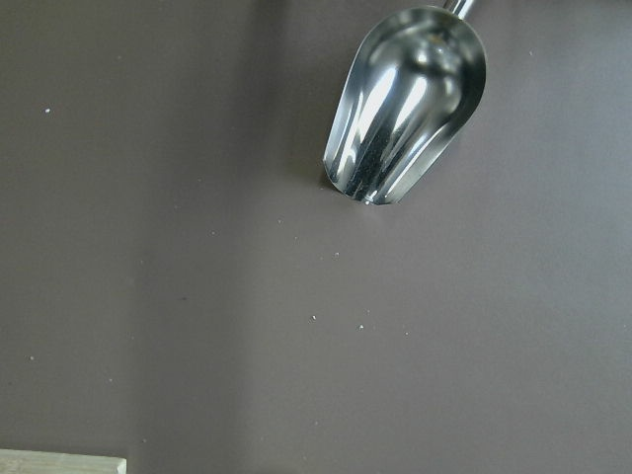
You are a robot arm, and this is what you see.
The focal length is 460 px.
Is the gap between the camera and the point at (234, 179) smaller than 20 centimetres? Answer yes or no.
no
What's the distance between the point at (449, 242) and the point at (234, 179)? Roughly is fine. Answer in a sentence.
They're about 18 centimetres apart.
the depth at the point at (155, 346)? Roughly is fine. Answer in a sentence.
It's about 37 centimetres away.
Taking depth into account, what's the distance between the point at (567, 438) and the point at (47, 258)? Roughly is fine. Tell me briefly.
Estimated: 45 centimetres.
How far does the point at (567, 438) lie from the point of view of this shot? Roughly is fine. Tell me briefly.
38 centimetres or so.
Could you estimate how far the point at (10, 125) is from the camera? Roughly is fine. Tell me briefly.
Roughly 36 centimetres from the viewpoint.
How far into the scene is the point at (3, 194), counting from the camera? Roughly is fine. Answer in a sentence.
It's 36 centimetres away.
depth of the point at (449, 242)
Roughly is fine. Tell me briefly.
About 37 centimetres from the camera.
